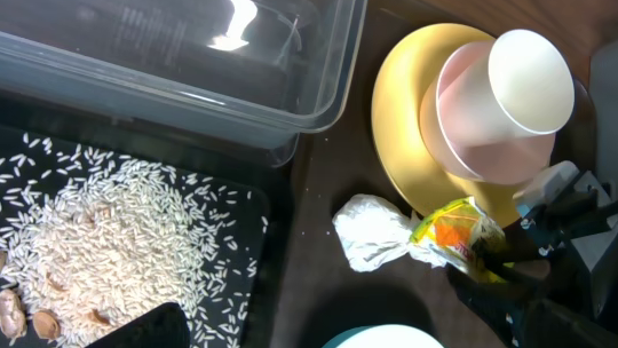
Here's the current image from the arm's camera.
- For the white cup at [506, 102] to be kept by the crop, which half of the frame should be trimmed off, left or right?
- Left.
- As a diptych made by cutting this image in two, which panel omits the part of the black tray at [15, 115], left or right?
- Right.
